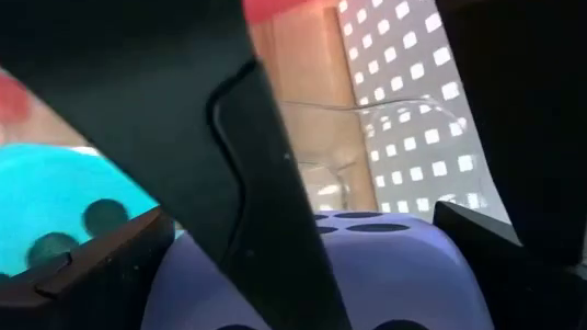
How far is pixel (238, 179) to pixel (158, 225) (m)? It comes to 0.062 m.
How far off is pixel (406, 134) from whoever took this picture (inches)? About 9.5 in.
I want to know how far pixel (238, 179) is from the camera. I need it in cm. Approximately 4.1 cm.
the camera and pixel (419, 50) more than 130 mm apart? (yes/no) yes
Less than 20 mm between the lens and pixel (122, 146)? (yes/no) no
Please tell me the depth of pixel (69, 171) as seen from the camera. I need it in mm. Around 138 mm.
